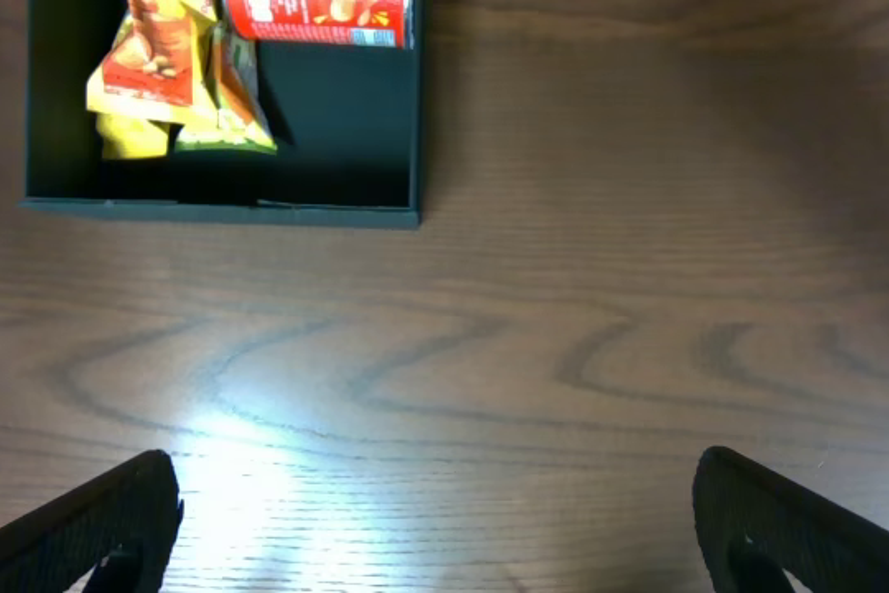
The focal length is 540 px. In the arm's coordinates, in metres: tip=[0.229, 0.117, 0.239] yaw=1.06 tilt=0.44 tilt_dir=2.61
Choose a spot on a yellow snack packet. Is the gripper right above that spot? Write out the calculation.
Yellow snack packet: at (241, 130)
Spot straight below the gripper: (425, 352)
Offset right in the image ≈ -0.109 m
Offset up in the image ≈ 0.131 m
Image right, in the arm's axes = (cos(yaw), sin(yaw)) = (cos(1.06), sin(1.06)) = (0.489, 0.872)
Image up, in the arm's axes = (-sin(yaw), cos(yaw)) = (-0.872, 0.489)
Move = offset right * image right + offset up * image up = -0.109 * (0.489, 0.872) + 0.131 * (-0.872, 0.489) = (-0.168, -0.031) m
Goal = tip + move = (0.229, 0.117) + (-0.168, -0.031) = (0.061, 0.086) m
Distance to move = sqrt((-0.168)^2 + (-0.031)^2) = 0.171 m
Lined up (within 0.02 m)? 0.171 >= 0.02, so no
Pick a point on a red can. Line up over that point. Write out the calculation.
Red can: at (358, 27)
Spot straight below the gripper: (425, 352)
Offset right in the image ≈ -0.039 m
Offset up in the image ≈ 0.182 m
Image right, in the arm's axes = (cos(yaw), sin(yaw)) = (cos(1.06), sin(1.06)) = (0.489, 0.872)
Image up, in the arm's axes = (-sin(yaw), cos(yaw)) = (-0.872, 0.489)
Move = offset right * image right + offset up * image up = -0.039 * (0.489, 0.872) + 0.182 * (-0.872, 0.489) = (-0.178, 0.055) m
Goal = tip + move = (0.229, 0.117) + (-0.178, 0.055) = (0.051, 0.172) m
Distance to move = sqrt((-0.178)^2 + 0.055^2) = 0.186 m
Lined up to begin with (within 0.02 m)? 0.186 >= 0.02, so no
